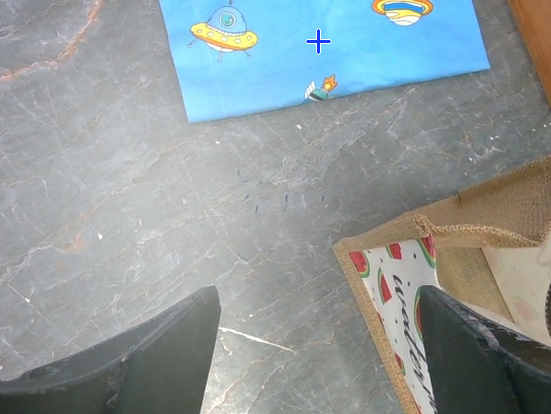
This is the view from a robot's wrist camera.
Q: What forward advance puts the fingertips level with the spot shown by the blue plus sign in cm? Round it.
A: Close to 28 centimeters.
